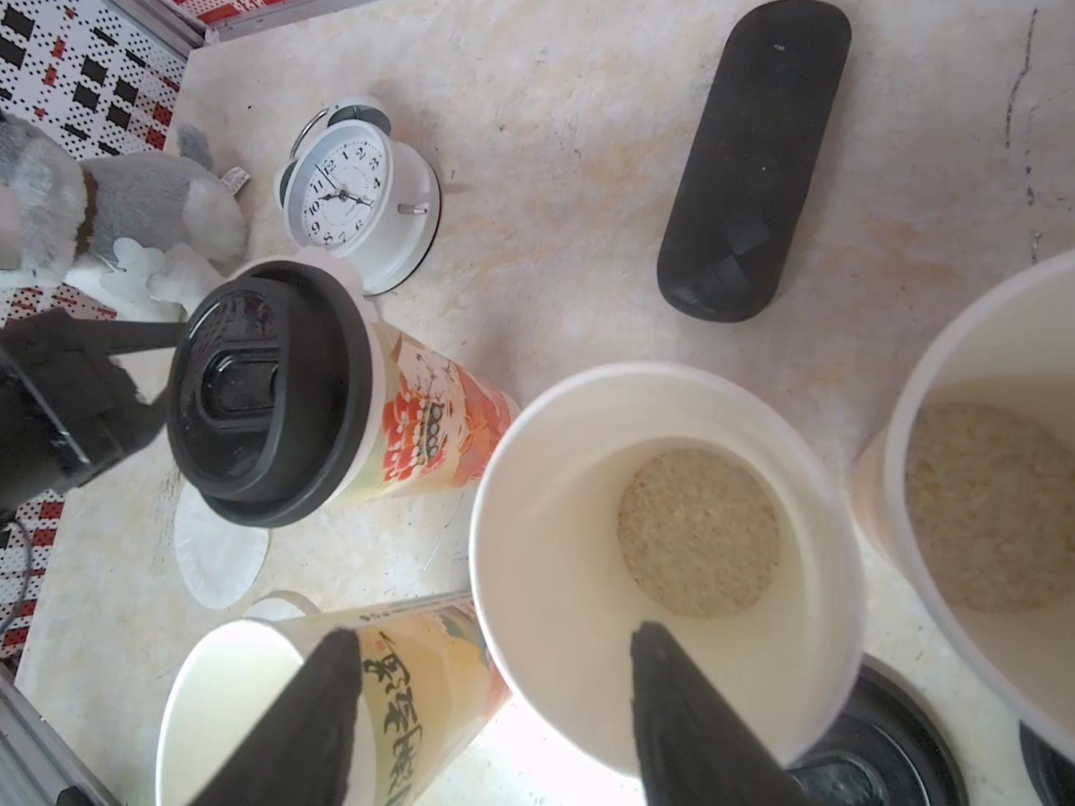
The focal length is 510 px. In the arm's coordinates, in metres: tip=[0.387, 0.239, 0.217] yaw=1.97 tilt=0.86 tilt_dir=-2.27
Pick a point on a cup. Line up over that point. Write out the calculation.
Cup: at (1066, 652)
Going straight down, the gripper lands at: (647, 599)
Gap right in the image ≈ 0.119 m
Gap up in the image ≈ -0.004 m
Image right, in the arm's axes = (cos(yaw), sin(yaw)) = (cos(1.97), sin(1.97)) = (-0.389, 0.921)
Image up, in the arm's axes = (-sin(yaw), cos(yaw)) = (-0.921, -0.389)
Move = gap right * image right + gap up * image up = 0.119 * (-0.389, 0.921) + (-0.004) * (-0.921, -0.389) = (-0.043, 0.111) m
Target = tip + move = (0.387, 0.239) + (-0.043, 0.111) = (0.344, 0.350) m
Length of the move = sqrt((-0.043)^2 + 0.111^2) = 0.119 m
Lined up to begin with (within 0.02 m)? 0.119 >= 0.02, so no
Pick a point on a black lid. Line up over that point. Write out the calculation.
Black lid: at (271, 375)
Going straight down, the gripper lands at: (647, 599)
Gap right in the image ≈ -0.096 m
Gap up in the image ≈ 0.073 m
Image right, in the arm's axes = (cos(yaw), sin(yaw)) = (cos(1.97), sin(1.97)) = (-0.389, 0.921)
Image up, in the arm's axes = (-sin(yaw), cos(yaw)) = (-0.921, -0.389)
Move = gap right * image right + gap up * image up = -0.096 * (-0.389, 0.921) + 0.073 * (-0.921, -0.389) = (-0.030, -0.117) m
Target = tip + move = (0.387, 0.239) + (-0.030, -0.117) = (0.357, 0.122) m
Length of the move = sqrt((-0.030)^2 + (-0.117)^2) = 0.121 m
Lined up to begin with (within 0.02 m)? 0.121 >= 0.02, so no
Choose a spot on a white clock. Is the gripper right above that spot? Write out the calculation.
White clock: at (356, 193)
Going straight down, the gripper lands at: (647, 599)
Gap right in the image ≈ -0.190 m
Gap up in the image ≈ 0.250 m
Image right, in the arm's axes = (cos(yaw), sin(yaw)) = (cos(1.97), sin(1.97)) = (-0.389, 0.921)
Image up, in the arm's axes = (-sin(yaw), cos(yaw)) = (-0.921, -0.389)
Move = gap right * image right + gap up * image up = -0.190 * (-0.389, 0.921) + 0.250 * (-0.921, -0.389) = (-0.156, -0.272) m
Target = tip + move = (0.387, 0.239) + (-0.156, -0.272) = (0.231, -0.033) m
Length of the move = sqrt((-0.156)^2 + (-0.272)^2) = 0.314 m
Lined up (within 0.02 m)? 0.314 >= 0.02, so no
